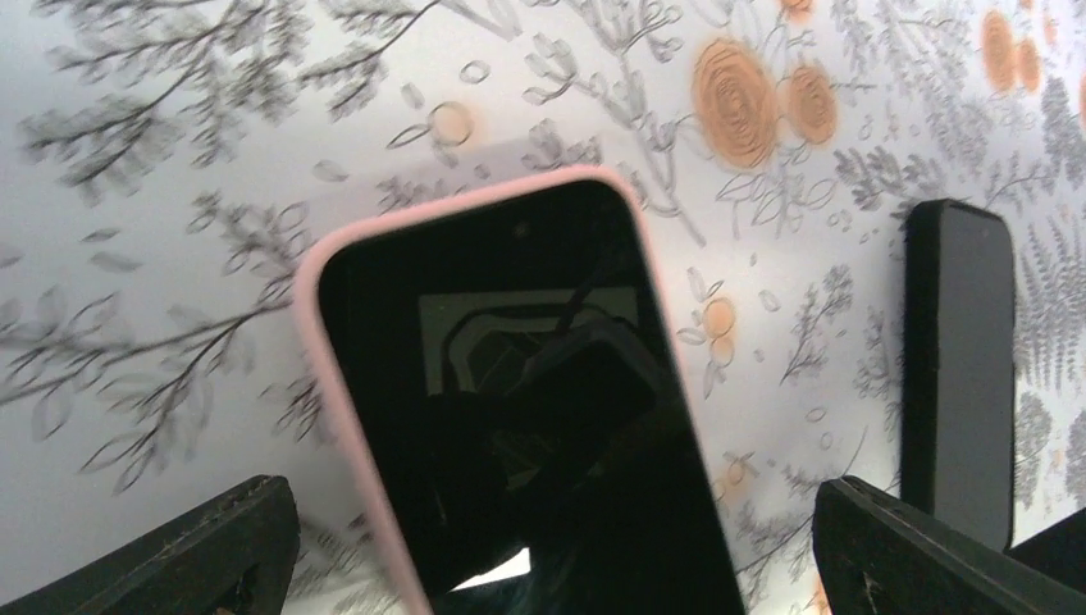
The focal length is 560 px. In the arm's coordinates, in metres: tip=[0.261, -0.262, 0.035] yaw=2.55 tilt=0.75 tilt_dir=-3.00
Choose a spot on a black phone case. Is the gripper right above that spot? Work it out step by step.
Black phone case: pixel (921, 409)
Going straight down, the gripper lands at: (497, 479)
Gap right in the picture ≈ 0.185 m
Gap up in the picture ≈ -0.003 m
Picture right, in the arm's axes = (cos(yaw), sin(yaw)) = (cos(2.55), sin(2.55)) = (-0.830, 0.558)
Picture up, in the arm's axes = (-sin(yaw), cos(yaw)) = (-0.558, -0.830)
Move = gap right × picture right + gap up × picture up = 0.185 × (-0.830, 0.558) + (-0.003) × (-0.558, -0.830) = (-0.152, 0.106) m
Target = tip + move = (0.261, -0.262) + (-0.152, 0.106) = (0.109, -0.156) m
Distance to move = √((-0.152)² + 0.106²) = 0.185 m
Lined up (within 0.02 m)? 0.185 ≥ 0.02, so no
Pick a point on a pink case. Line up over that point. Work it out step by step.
Pink case: pixel (372, 227)
Going straight down, the gripper lands at: (497, 479)
Gap right in the picture ≈ -0.023 m
Gap up in the picture ≈ 0.051 m
Picture right, in the arm's axes = (cos(yaw), sin(yaw)) = (cos(2.55), sin(2.55)) = (-0.830, 0.558)
Picture up, in the arm's axes = (-sin(yaw), cos(yaw)) = (-0.558, -0.830)
Move = gap right × picture right + gap up × picture up = -0.023 × (-0.830, 0.558) + 0.051 × (-0.558, -0.830) = (-0.009, -0.055) m
Target = tip + move = (0.261, -0.262) + (-0.009, -0.055) = (0.252, -0.317) m
Distance to move = √((-0.009)² + (-0.055)²) = 0.056 m
Already lined up (within 0.02 m)? 0.056 ≥ 0.02, so no
